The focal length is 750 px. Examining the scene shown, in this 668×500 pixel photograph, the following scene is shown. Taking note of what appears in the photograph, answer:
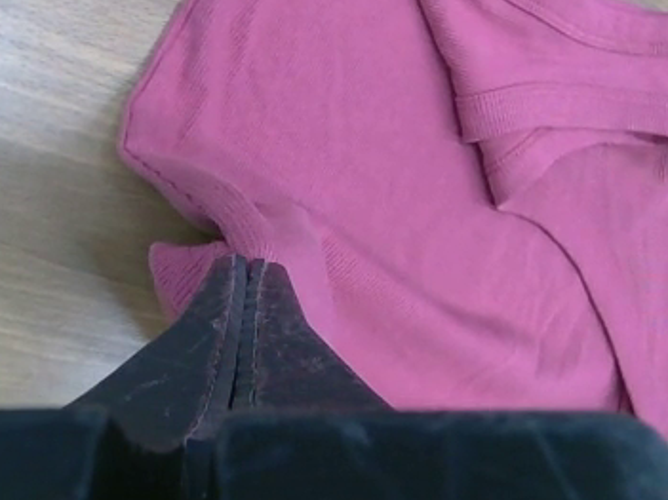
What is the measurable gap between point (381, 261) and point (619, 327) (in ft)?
0.466

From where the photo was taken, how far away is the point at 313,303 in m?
0.292

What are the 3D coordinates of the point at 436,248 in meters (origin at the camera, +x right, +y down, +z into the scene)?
(0.045, -0.001, 0.331)

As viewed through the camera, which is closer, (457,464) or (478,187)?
(457,464)

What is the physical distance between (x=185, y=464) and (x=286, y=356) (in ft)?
0.152

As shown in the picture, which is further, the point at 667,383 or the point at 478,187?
the point at 667,383

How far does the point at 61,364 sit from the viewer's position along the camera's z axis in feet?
0.870

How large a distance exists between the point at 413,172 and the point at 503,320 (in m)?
0.084

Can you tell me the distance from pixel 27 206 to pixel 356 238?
0.428 feet

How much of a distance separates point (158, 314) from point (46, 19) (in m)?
0.114

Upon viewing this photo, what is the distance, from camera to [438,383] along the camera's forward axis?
339mm

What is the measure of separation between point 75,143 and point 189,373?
191mm

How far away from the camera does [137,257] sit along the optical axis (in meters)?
0.273

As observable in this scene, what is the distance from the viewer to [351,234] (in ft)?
1.015

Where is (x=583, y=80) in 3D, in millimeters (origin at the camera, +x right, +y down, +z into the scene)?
(113, -77, 340)

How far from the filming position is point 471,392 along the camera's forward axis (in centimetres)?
34.7

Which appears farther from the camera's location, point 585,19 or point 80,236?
point 585,19

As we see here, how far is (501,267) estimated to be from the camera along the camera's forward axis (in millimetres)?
349

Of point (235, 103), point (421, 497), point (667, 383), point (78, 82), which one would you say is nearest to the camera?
point (421, 497)

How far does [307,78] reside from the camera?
0.291 meters

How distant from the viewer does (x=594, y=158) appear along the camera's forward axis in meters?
0.365

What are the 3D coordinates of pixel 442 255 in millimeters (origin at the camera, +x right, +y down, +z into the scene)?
(47, 2, 332)

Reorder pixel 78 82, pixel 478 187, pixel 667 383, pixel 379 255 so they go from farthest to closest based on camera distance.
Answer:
1. pixel 667 383
2. pixel 478 187
3. pixel 379 255
4. pixel 78 82
